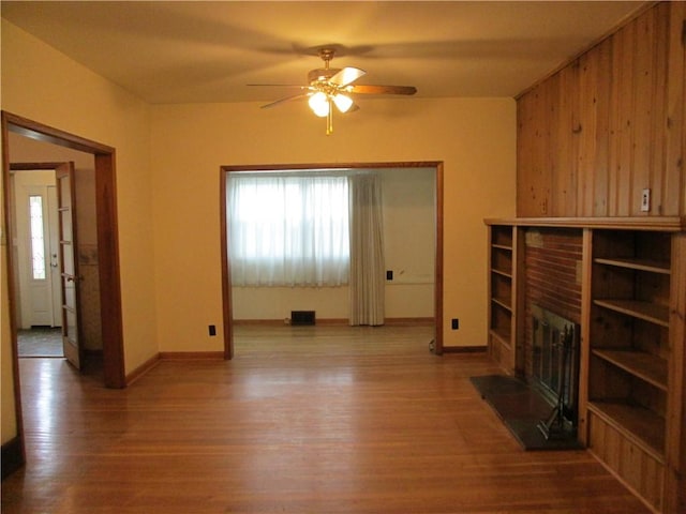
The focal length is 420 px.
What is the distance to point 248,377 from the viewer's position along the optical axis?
155 inches

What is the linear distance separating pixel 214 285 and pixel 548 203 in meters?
3.34

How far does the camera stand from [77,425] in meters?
3.03

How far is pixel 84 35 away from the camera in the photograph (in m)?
2.71

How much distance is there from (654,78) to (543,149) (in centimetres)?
138

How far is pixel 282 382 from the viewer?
3.79 meters

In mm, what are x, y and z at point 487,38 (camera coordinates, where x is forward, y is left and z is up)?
(2818, -973, 1480)

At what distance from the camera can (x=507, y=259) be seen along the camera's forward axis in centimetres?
431

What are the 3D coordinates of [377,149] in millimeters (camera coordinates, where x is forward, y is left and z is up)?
(4312, -360, 1113)

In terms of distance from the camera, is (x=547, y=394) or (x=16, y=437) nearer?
(x=16, y=437)

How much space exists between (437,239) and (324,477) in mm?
2721

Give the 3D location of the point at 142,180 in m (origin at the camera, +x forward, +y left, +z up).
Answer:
(4.15, 2.00, 0.76)

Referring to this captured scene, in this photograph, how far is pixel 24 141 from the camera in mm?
4266

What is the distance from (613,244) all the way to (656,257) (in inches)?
8.8

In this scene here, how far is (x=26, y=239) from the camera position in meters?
5.89

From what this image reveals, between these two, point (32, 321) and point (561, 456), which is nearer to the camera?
point (561, 456)

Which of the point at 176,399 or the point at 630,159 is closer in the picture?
the point at 630,159

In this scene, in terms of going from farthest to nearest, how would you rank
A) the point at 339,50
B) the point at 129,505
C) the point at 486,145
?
the point at 486,145 > the point at 339,50 > the point at 129,505

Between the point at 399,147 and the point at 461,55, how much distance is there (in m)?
1.29

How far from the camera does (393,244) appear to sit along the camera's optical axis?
239 inches

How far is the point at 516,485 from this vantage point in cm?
227

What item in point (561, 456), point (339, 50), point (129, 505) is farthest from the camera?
point (339, 50)

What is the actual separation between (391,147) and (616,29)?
6.85 ft
